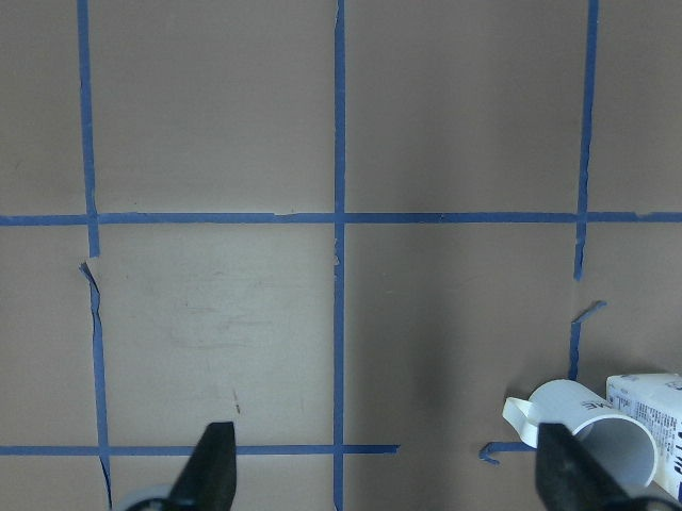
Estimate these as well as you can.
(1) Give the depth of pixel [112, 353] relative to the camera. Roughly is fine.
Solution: 49 centimetres
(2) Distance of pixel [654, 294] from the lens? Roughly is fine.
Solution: 50 centimetres
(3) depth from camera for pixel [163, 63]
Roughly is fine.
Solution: 46 centimetres
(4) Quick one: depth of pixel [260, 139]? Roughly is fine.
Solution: 47 centimetres
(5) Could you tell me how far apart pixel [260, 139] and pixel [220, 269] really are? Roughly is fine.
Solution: 13 centimetres
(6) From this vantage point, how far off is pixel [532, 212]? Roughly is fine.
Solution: 48 centimetres
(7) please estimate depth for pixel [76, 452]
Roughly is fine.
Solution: 50 centimetres
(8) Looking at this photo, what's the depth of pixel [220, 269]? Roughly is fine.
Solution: 48 centimetres
